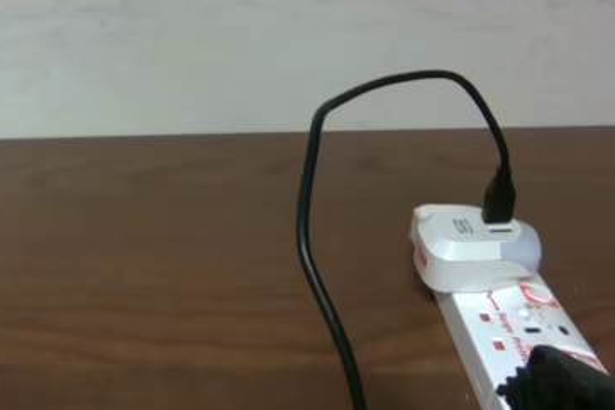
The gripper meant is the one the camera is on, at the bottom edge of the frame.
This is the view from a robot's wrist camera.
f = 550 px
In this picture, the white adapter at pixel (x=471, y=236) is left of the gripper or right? right
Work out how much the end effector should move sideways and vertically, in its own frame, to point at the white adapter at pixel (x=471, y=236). right 145 millimetres, down 84 millimetres
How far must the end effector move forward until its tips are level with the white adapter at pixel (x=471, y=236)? approximately 224 millimetres
